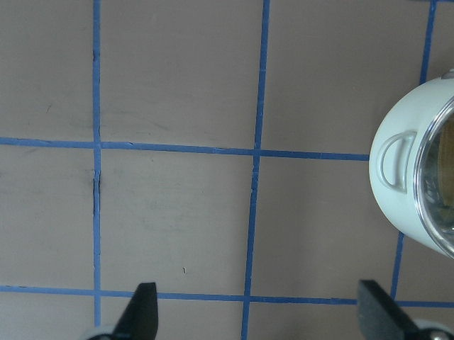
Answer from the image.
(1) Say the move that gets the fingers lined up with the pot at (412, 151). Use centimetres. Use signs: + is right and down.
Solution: [20.2, -5.6]
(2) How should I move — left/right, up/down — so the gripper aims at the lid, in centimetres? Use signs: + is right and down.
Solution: [29.1, -2.4]
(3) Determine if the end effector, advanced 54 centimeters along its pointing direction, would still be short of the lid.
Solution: No.
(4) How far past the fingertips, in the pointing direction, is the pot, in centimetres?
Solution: 23.0
